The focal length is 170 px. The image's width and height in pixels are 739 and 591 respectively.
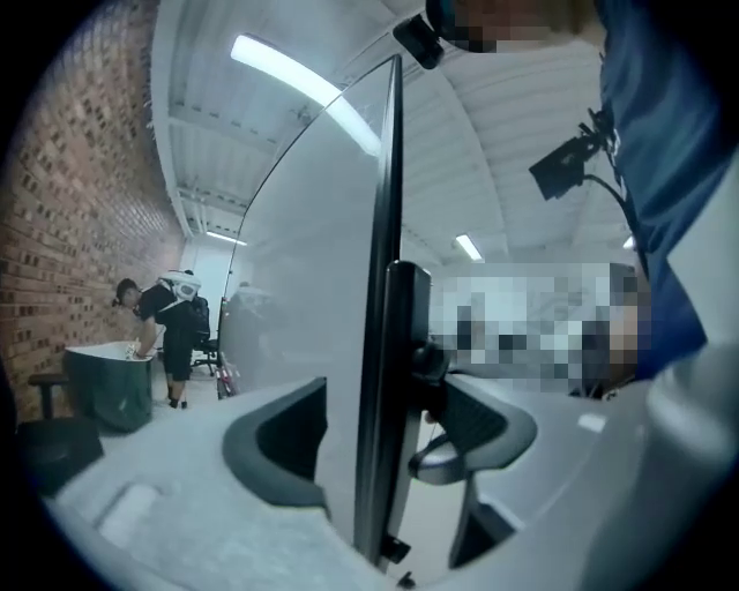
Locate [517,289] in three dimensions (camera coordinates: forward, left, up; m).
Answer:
(2.579, -2.582, 0.098)

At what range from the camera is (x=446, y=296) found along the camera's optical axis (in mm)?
3497

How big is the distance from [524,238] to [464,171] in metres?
1.961

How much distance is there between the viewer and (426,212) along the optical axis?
2299 mm

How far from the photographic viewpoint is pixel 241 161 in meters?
1.364

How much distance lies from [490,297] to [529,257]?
1117 millimetres

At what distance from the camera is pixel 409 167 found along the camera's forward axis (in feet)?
5.112

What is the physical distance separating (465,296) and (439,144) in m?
2.736

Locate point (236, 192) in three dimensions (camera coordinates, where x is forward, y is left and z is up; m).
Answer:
(1.861, 1.910, 1.439)

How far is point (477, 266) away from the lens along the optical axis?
10.662ft

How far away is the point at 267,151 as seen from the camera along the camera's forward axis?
4.027ft

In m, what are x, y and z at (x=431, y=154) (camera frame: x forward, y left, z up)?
(1.336, -0.552, 1.329)

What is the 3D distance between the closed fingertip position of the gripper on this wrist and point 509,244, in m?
3.746

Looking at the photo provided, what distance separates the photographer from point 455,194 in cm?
181.3

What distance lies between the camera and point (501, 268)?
9.556 ft

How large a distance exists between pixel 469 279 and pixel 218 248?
5107 millimetres

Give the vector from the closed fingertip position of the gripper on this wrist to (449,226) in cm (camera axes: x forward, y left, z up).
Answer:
(243.0, -121.7, 113.5)

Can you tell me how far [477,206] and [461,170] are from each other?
2.180 feet

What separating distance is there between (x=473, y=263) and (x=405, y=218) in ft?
6.110

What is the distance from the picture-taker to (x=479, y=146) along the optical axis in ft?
3.535
